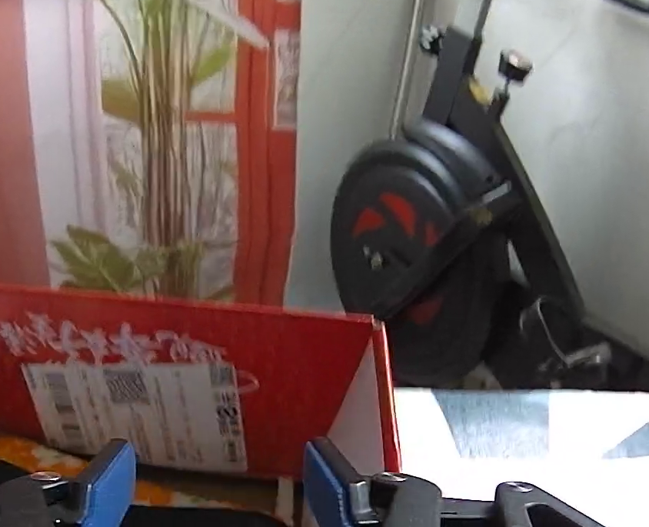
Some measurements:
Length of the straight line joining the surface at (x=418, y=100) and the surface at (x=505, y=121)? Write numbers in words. twenty-two centimetres
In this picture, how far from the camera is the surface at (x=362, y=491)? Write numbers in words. nine centimetres
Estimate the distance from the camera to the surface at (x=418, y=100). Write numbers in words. one hundred thirty-two centimetres
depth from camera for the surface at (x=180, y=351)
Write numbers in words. thirty-one centimetres
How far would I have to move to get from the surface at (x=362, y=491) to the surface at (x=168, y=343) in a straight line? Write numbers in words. twenty-three centimetres
